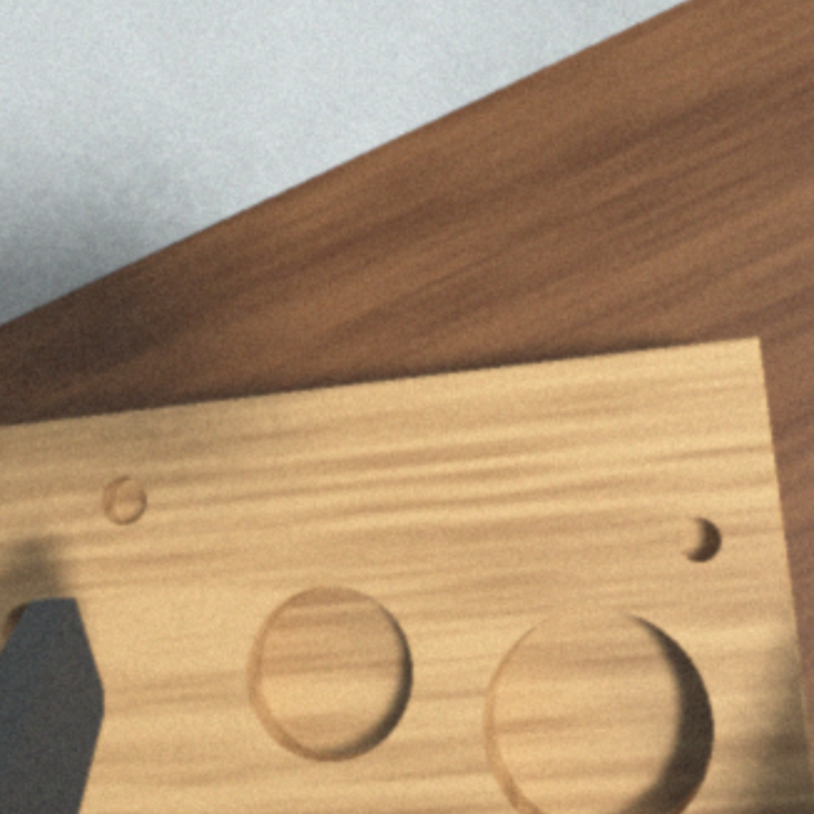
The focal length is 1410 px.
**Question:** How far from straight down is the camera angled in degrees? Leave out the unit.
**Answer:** 14

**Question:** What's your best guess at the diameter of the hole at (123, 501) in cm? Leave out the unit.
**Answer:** 0.6

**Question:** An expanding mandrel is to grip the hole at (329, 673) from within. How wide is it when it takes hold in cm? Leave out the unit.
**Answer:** 2.0

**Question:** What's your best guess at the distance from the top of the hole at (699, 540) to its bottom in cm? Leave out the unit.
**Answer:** 0.5

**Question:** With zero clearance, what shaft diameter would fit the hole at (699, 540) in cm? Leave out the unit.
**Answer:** 0.5

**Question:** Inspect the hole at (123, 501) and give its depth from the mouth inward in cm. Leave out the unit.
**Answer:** 0.4

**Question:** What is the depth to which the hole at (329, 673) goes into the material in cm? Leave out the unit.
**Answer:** 0.5

